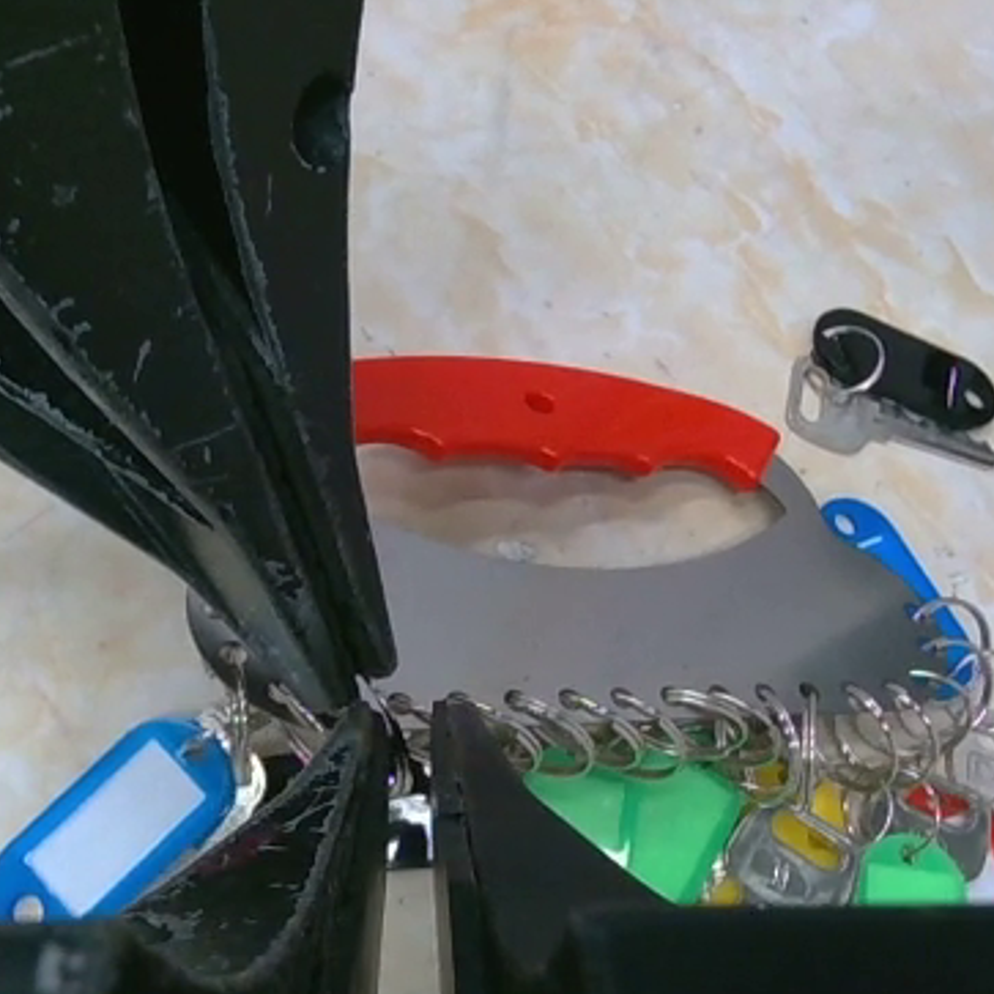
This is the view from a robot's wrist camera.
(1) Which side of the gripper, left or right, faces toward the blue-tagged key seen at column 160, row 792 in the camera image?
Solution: left
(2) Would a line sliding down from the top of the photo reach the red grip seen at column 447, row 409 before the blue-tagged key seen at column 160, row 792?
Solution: yes
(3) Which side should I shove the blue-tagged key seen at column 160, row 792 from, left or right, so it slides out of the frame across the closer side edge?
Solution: right
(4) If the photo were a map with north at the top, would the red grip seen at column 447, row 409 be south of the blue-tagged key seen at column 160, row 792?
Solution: no
